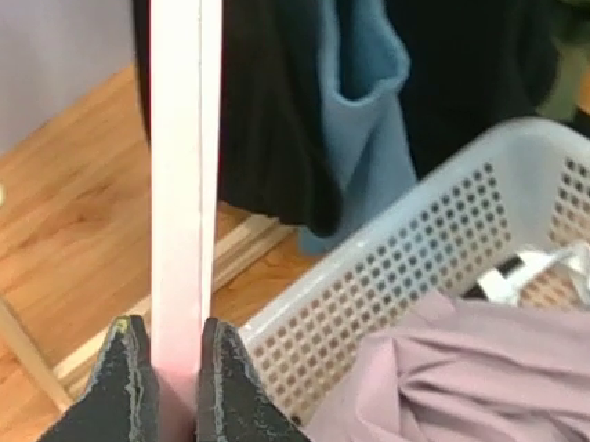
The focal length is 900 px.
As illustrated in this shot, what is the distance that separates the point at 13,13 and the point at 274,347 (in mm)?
460

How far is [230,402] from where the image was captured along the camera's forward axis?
3.99 inches

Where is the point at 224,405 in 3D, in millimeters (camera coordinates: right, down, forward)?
(-8, 21, 100)

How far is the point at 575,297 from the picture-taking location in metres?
0.697

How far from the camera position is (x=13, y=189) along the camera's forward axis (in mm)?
899

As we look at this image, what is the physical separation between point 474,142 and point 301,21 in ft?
0.784

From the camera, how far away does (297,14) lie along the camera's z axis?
0.477m

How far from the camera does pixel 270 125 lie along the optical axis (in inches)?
22.31

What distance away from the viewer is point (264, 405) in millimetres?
102

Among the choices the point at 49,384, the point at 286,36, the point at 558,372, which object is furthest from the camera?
the point at 49,384

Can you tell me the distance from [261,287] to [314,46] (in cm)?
31.6

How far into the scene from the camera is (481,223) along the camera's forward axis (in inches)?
27.66

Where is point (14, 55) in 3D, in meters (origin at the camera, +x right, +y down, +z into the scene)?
(-0.286, -0.168, 0.886)

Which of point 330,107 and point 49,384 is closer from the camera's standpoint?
point 330,107

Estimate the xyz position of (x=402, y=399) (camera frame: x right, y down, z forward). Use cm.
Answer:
(6.4, 11.0, 56.0)

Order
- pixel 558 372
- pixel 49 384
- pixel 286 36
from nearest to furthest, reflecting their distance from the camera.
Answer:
1. pixel 286 36
2. pixel 558 372
3. pixel 49 384

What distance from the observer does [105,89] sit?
96.9 cm

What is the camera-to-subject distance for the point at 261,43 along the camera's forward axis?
1.675 feet

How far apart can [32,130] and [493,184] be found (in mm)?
507

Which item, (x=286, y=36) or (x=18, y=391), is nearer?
(x=286, y=36)

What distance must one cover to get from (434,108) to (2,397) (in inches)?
16.93

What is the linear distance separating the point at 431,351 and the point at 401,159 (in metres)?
0.133
